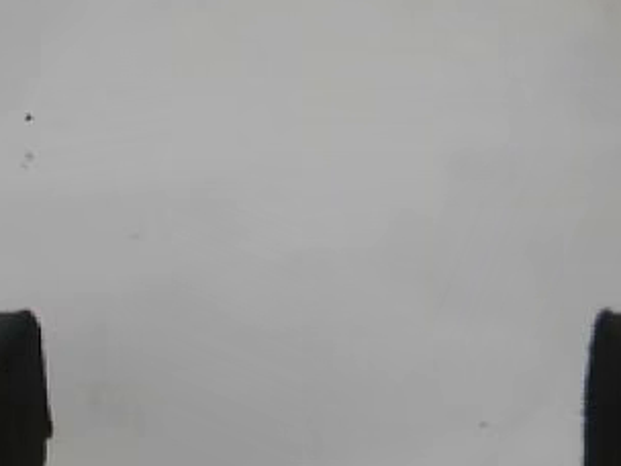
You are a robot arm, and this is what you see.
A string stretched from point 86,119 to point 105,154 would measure 0.8 inches.
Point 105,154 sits 16.1 inches from the camera.
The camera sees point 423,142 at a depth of 16.2 inches.
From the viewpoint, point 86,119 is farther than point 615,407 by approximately 12.0 inches.
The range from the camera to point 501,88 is 16.7 inches.
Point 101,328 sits 14.7 inches from the camera.
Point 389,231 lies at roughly 15.4 inches from the camera.
